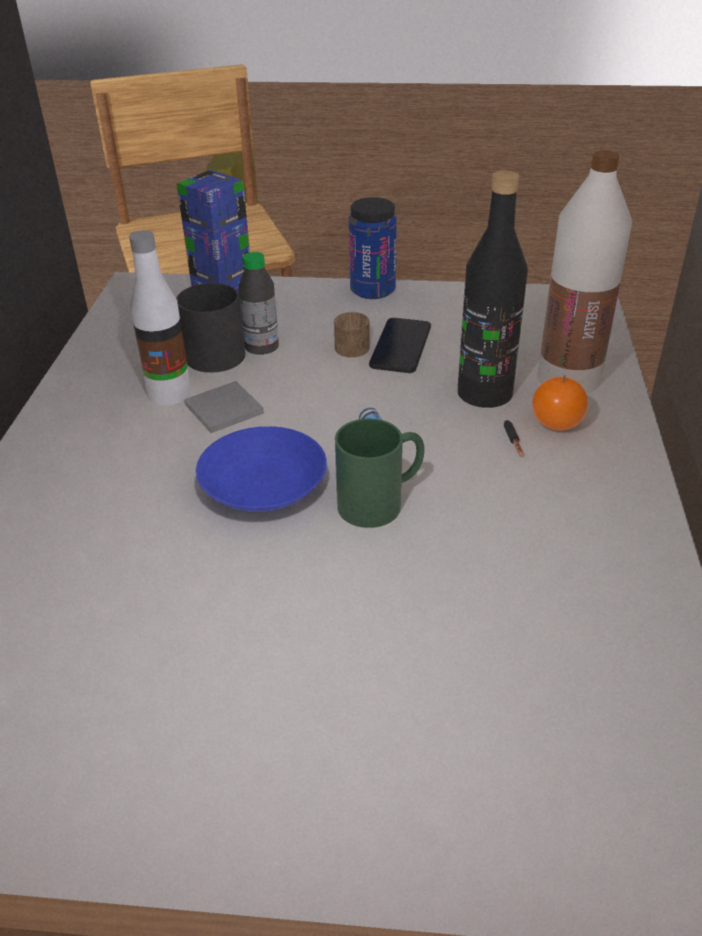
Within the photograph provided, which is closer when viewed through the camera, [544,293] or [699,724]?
[699,724]

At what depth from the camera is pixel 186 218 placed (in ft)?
4.235

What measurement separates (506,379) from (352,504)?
312 millimetres

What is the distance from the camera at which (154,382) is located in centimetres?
115.7

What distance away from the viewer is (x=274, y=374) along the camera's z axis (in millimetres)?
1234

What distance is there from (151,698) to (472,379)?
58.6 centimetres

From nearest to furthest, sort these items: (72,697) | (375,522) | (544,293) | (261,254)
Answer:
(72,697)
(375,522)
(261,254)
(544,293)

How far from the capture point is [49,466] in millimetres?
1078

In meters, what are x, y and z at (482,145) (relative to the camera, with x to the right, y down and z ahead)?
(0.658, -1.617, 4.346)

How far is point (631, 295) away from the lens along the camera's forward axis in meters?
3.092

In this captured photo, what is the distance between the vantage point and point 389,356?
1.252m

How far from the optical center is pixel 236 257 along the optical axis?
1323mm

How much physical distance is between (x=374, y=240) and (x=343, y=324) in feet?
0.571

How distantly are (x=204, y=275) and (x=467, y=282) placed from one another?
0.456 m

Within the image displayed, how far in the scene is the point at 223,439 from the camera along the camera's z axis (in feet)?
3.480

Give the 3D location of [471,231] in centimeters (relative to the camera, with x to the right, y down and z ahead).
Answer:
(49.2, -96.7, 354.2)

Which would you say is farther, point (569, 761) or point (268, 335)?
point (268, 335)
